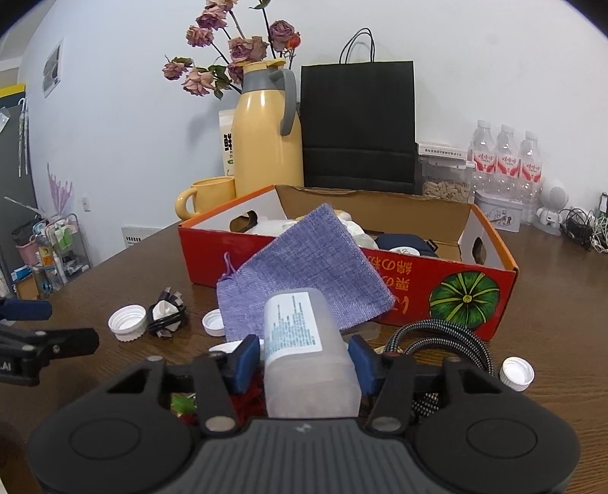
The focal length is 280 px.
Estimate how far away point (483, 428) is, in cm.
4.7
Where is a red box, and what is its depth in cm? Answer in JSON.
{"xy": [418, 289], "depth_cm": 20.9}
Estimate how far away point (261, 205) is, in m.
0.424
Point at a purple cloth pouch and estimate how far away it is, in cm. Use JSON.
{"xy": [304, 266], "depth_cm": 23.1}
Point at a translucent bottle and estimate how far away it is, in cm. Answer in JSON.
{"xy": [304, 342], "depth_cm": 12.2}
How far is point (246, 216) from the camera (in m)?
0.391
